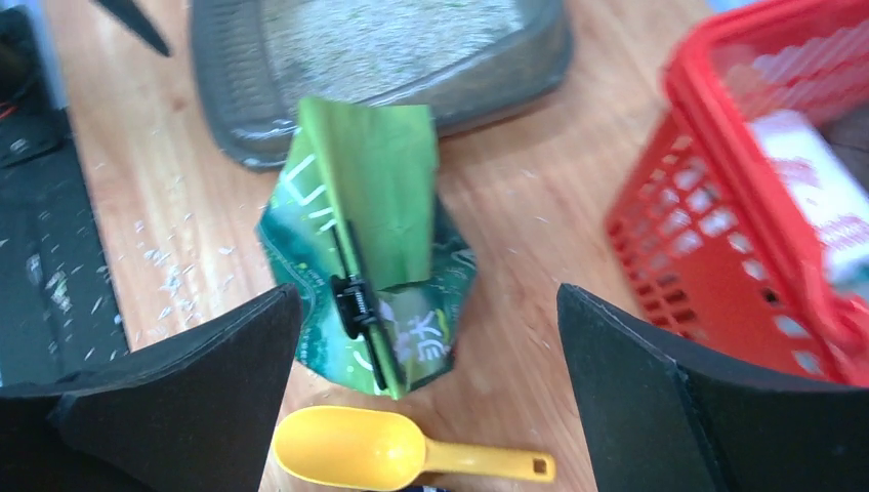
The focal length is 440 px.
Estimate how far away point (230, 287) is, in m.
0.432
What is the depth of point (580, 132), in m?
0.457
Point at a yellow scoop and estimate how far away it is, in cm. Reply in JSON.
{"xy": [354, 448], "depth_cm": 36.2}
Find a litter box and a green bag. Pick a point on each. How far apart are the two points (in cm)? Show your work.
Litter box: pixel (354, 55), depth ≈ 47.6 cm
Green bag: pixel (357, 178), depth ≈ 28.6 cm
Difference in the image plane ≈ 16.6 cm
Depth difference = 47.6 - 28.6 = 19.0 cm
Total distance = √(difference in the image plane² + depth difference²) = √(16.6² + 19.0²) = 25.2 cm
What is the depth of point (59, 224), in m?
0.453
